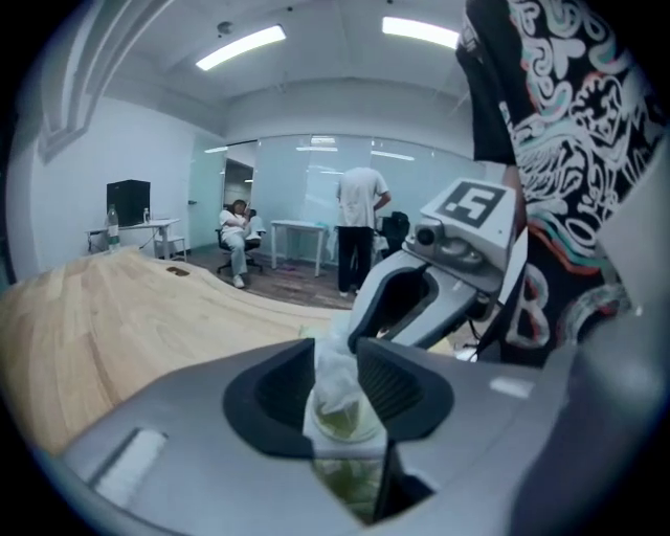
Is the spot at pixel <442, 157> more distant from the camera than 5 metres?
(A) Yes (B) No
(B)
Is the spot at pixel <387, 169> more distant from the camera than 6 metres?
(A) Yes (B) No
(B)
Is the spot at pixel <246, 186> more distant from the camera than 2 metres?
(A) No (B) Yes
(B)
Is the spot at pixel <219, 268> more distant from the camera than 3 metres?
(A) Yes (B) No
(B)
